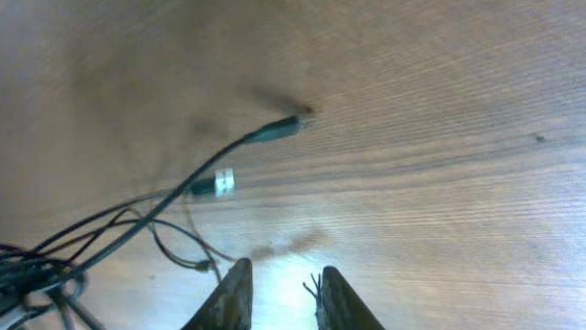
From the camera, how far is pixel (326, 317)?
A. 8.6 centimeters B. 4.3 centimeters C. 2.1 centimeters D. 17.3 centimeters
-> A. 8.6 centimeters
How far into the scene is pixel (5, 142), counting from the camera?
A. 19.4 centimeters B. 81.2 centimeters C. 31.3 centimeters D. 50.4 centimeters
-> D. 50.4 centimeters
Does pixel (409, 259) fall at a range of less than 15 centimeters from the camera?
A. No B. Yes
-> A. No
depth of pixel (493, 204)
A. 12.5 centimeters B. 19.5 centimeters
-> B. 19.5 centimeters
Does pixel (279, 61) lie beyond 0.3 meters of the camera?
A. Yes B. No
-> B. No
